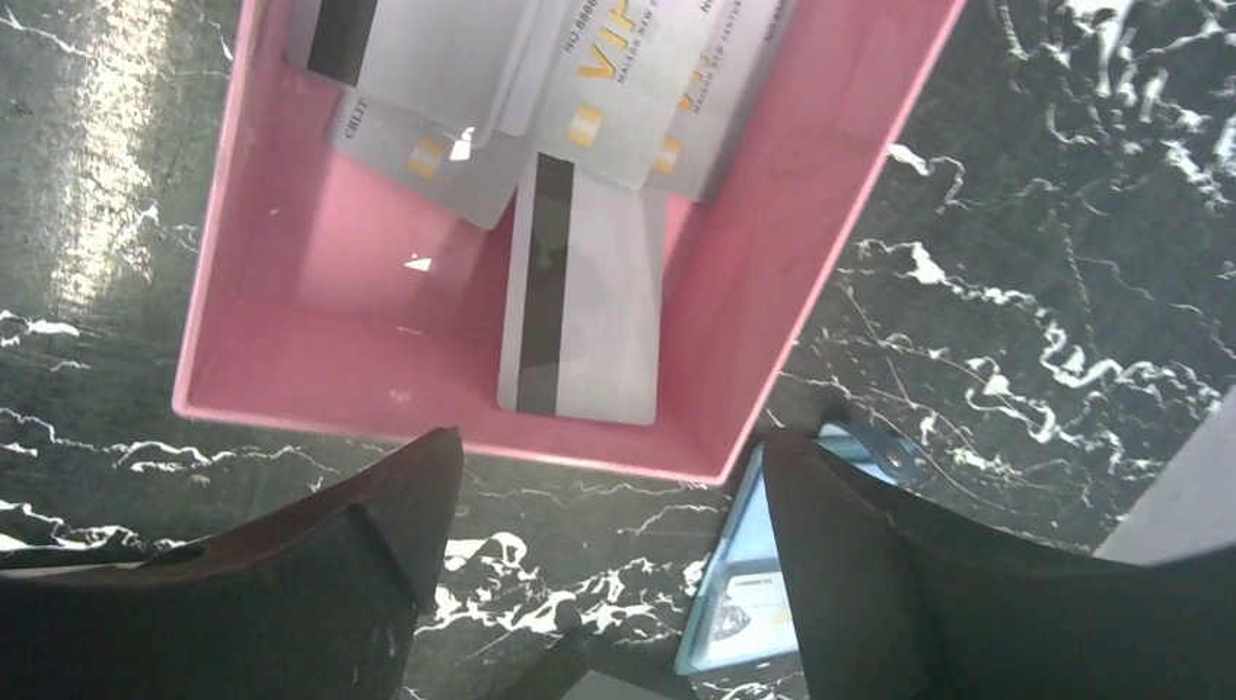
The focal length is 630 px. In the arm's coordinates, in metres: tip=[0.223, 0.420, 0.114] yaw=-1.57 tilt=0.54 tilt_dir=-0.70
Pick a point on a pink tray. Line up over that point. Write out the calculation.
Pink tray: at (341, 339)
Where the gripper would land: (531, 347)
Offset right in the picture ≈ -0.052 m
Offset up in the picture ≈ 0.002 m
Picture right, in the arm's axes = (cos(yaw), sin(yaw)) = (cos(-1.57), sin(-1.57)) = (0.001, -1.000)
Picture up, in the arm's axes = (-sin(yaw), cos(yaw)) = (1.000, 0.001)
Move = offset right × picture right + offset up × picture up = -0.052 × (0.001, -1.000) + 0.002 × (1.000, 0.001) = (0.002, 0.052) m
Target = tip + move = (0.223, 0.420) + (0.002, 0.052) = (0.225, 0.472) m
Distance to move = √(0.002² + 0.052²) = 0.052 m
Lined up before moving (within 0.02 m)? 0.052 ≥ 0.02, so no
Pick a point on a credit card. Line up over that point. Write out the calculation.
Credit card: at (580, 328)
Where the gripper would land: (531, 347)
Offset right in the picture ≈ 0.018 m
Offset up in the picture ≈ 0.000 m
Picture right, in the arm's axes = (cos(yaw), sin(yaw)) = (cos(-1.57), sin(-1.57)) = (0.001, -1.000)
Picture up, in the arm's axes = (-sin(yaw), cos(yaw)) = (1.000, 0.001)
Move = offset right × picture right + offset up × picture up = 0.018 × (0.001, -1.000) + 0.000 × (1.000, 0.001) = (0.000, -0.018) m
Target = tip + move = (0.223, 0.420) + (0.000, -0.018) = (0.223, 0.402) m
Distance to move = √(0.000² + (-0.018)²) = 0.018 m
Lined up before moving (within 0.02 m)? 0.018 < 0.02, so yes
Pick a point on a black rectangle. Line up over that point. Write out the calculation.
Black rectangle: at (349, 37)
Where the gripper would land: (531, 347)
Offset right in the picture ≈ -0.036 m
Offset up in the picture ≈ 0.083 m
Picture right, in the arm's axes = (cos(yaw), sin(yaw)) = (cos(-1.57), sin(-1.57)) = (0.001, -1.000)
Picture up, in the arm's axes = (-sin(yaw), cos(yaw)) = (1.000, 0.001)
Move = offset right × picture right + offset up × picture up = -0.036 × (0.001, -1.000) + 0.083 × (1.000, 0.001) = (0.083, 0.036) m
Target = tip + move = (0.223, 0.420) + (0.083, 0.036) = (0.306, 0.456) m
Distance to move = √(0.083² + 0.036²) = 0.090 m
Lined up before moving (within 0.02 m)? 0.090 ≥ 0.02, so no
